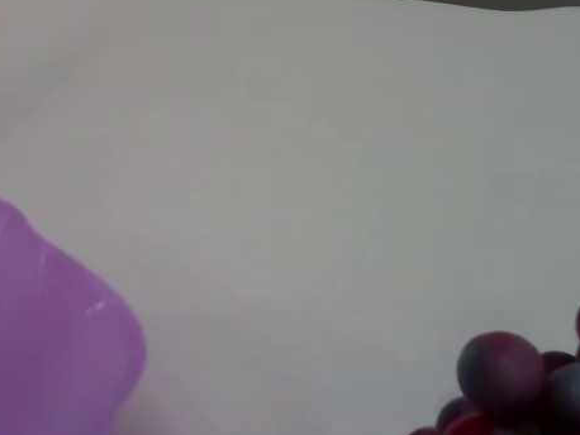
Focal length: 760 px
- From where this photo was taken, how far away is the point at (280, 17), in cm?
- roughly 44.8 centimeters
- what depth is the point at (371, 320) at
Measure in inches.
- roughly 10.6 inches
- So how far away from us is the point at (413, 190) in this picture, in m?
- roughly 0.324 meters
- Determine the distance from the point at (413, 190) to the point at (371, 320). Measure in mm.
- roughly 76 millimeters
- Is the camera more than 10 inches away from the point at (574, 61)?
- yes
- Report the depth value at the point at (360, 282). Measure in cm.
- roughly 28.3 centimeters
